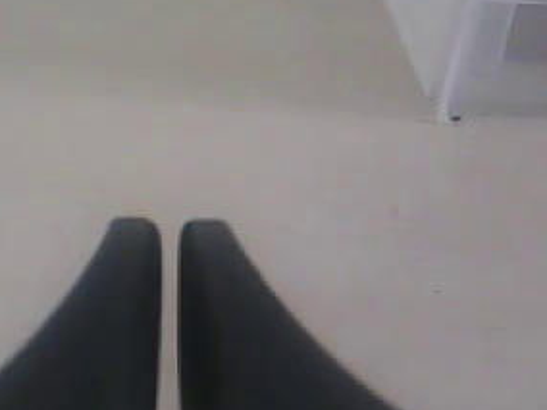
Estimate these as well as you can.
1. Looking at this photo, what's the depth of pixel 405,285? Reply in plain English.
The distance between the camera and pixel 405,285 comes out to 401 mm.
2. Give the depth of pixel 114,387 relative to the camera. Reply in plain English.
From the look of it, pixel 114,387 is 76 mm from the camera.
3. Say whether pixel 528,332 sits closer to the lens than pixel 99,39 does.
yes
4. Report the depth value at pixel 453,120. Reply in plain English.
In this image, the depth of pixel 453,120 is roughly 498 mm.
5. what depth is pixel 114,114 at
Reply in plain English.
The distance between the lens and pixel 114,114 is 470 mm.
